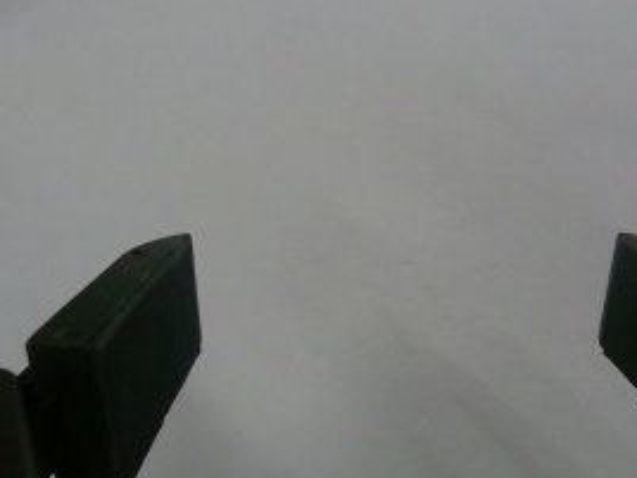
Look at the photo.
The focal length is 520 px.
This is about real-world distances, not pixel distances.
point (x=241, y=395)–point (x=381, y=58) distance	6 inches
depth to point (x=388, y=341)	7 inches
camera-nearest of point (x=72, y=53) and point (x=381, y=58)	point (x=381, y=58)
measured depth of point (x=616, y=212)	7 inches
